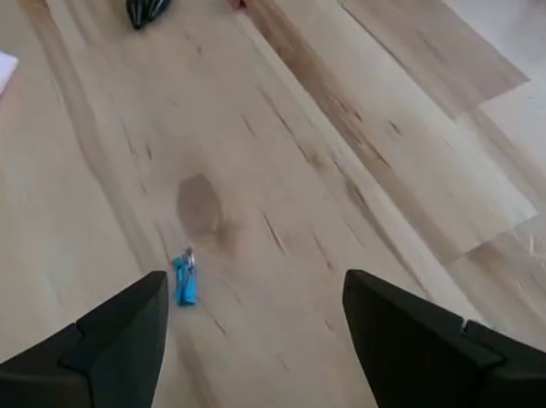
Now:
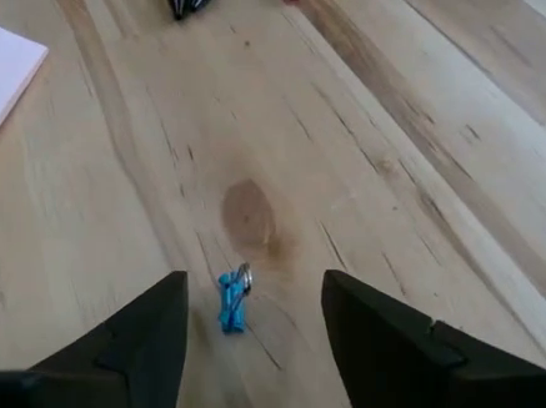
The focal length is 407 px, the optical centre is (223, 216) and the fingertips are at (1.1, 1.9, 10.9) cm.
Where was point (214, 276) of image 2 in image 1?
[170, 260]
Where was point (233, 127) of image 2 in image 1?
[187, 129]
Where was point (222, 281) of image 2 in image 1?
[175, 263]
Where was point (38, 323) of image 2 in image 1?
[23, 311]
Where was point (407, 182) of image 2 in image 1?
[337, 174]
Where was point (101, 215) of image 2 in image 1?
[73, 212]
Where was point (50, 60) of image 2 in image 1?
[20, 70]
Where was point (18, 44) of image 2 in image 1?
out of view
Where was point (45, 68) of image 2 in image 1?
[16, 78]
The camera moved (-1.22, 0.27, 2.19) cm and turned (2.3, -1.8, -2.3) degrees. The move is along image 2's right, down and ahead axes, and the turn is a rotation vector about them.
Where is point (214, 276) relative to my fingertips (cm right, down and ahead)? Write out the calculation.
Same point in image 1: (170, 260)
Lens distortion: small
Without the rotation = (170, 260) rotated by (-2.3, 1.8, 2.3) degrees = (181, 274)
Parallax in x = 181 - 214 = -33 px
Pixels from centre = 181 - 223 = -42 px
Depth = (focal length × move right - pixels from centre × move ahead) / parallax = (407 × (-1.22) - (-42) × 2.19) / (-33) = (-496.54 - (-91.98)) / (-33) = -404.56 / (-33) = 12.3 cm
Right of the camera = (x - centre x) × depth / focal length = (214 - 223) × 12.3 / 407 = -0.3 cm
Down from the camera = (y - centre y) × depth / focal length = (276 - 216) × 12.3 / 407 = 1.8 cm
Offset = (right, down, depth) - fingertips = (-0.3, 1.8, 12.3) - (1.1, 1.9, 10.9) = (-1.4, -0.1, 1.4) cm
Between the fingers? maybe
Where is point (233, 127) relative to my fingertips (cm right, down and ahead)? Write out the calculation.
Same point in image 1: (187, 129)
Lens distortion: small
Without the rotation = (187, 129) rotated by (-2.3, 1.8, 2.3) degrees = (203, 145)
Parallax in x = 203 - 233 = -30 px
Pixels from centre = 203 - 223 = -20 px
Depth = (focal length × move right - pixels from centre × move ahead) / parallax = (407 × (-1.22) - (-20) × 2.19) / (-30) = (-496.54 - (-43.8)) / (-30) = -452.74 / (-30) = 15.1 cm
Right of the camera = (x - centre x) × depth / focal length = (233 - 223) × 15.1 / 407 = 0.4 cm
Down from the camera = (y - centre y) × depth / focal length = (127 - 216) × 15.1 / 407 = -3.3 cm
Offset = (right, down, depth) - fingertips = (0.4, -3.3, 15.1) - (1.1, 1.9, 10.9) = (-0.7, -5.2, 4.2) cm
Between the fingers? no
